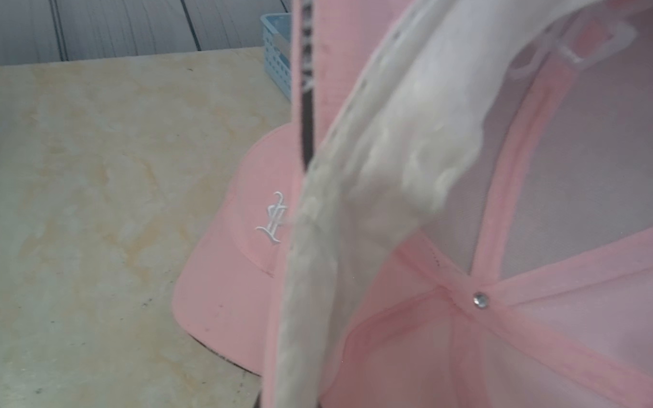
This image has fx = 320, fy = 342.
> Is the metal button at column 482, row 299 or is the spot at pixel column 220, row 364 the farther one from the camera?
The spot at pixel column 220, row 364 is farther.
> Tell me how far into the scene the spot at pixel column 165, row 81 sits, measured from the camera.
Depth: 47.9 centimeters.
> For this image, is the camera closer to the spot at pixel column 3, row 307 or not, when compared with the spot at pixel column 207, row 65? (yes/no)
yes
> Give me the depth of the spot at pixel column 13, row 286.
25.5 centimeters.
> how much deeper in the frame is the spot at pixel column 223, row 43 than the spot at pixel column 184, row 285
Estimated 34.0 centimeters.
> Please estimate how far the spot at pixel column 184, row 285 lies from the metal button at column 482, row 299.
About 24.1 centimeters.
